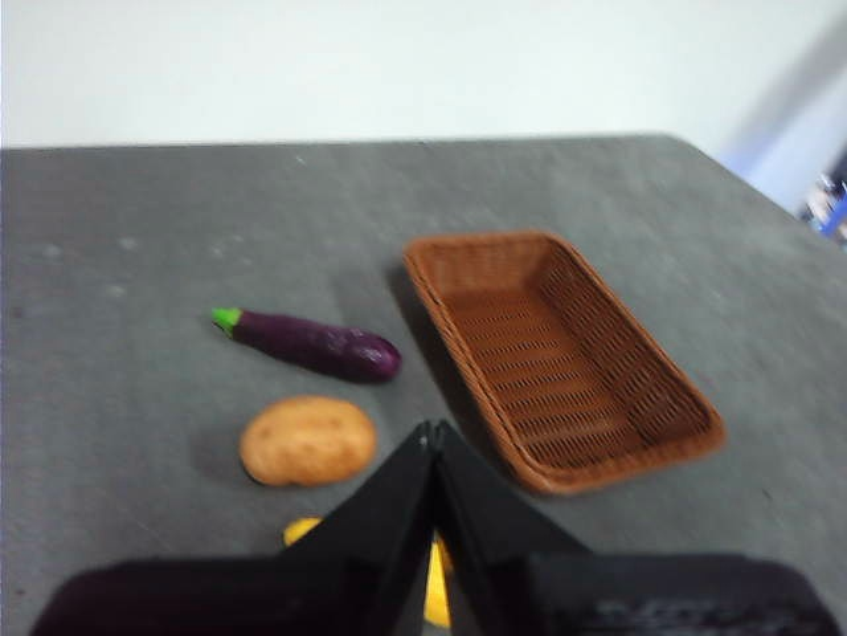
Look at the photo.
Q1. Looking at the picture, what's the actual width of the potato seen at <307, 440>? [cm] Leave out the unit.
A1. 6.0

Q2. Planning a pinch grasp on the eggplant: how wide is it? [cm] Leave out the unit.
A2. 3.8

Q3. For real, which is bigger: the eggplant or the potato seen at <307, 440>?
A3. eggplant

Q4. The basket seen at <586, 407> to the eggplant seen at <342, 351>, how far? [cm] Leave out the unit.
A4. 22.8

